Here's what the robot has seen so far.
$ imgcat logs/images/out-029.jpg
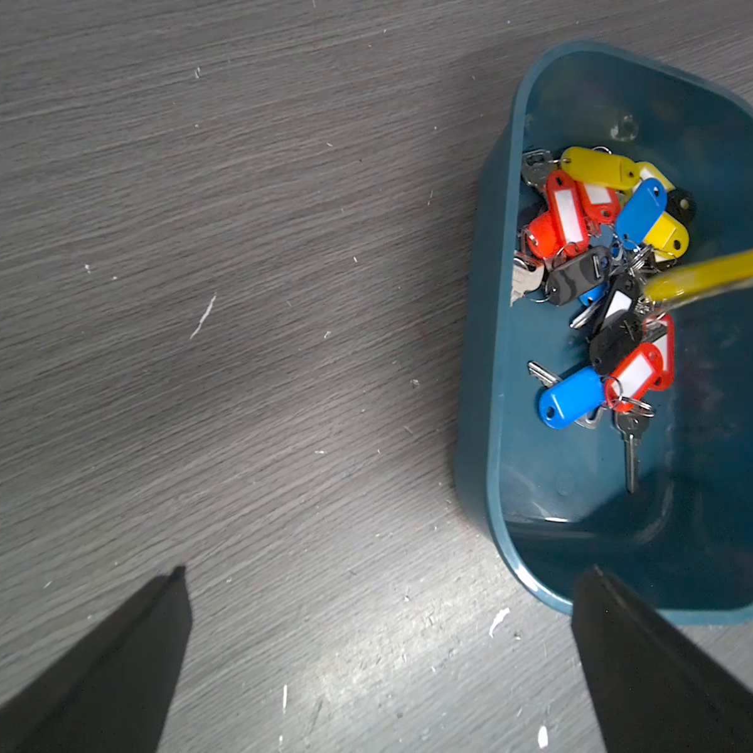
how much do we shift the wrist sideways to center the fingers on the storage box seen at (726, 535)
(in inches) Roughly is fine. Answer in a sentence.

I'd say 7 inches right.

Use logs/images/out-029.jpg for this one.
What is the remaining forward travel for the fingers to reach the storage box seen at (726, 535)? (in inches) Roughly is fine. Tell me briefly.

About 4 inches.

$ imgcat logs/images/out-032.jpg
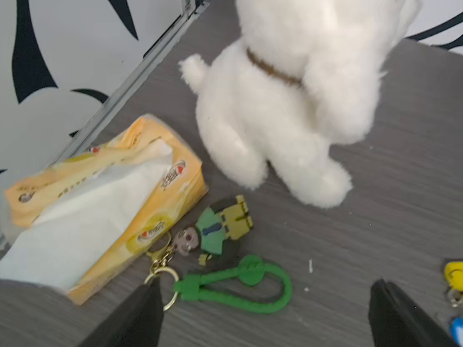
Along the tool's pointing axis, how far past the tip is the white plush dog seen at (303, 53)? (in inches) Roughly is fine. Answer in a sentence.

The white plush dog seen at (303, 53) is 4 inches ahead.

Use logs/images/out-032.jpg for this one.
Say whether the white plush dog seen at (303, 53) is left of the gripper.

No

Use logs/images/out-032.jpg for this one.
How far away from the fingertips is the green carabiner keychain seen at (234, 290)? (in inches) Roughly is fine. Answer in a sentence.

I'd put it at 6 inches.

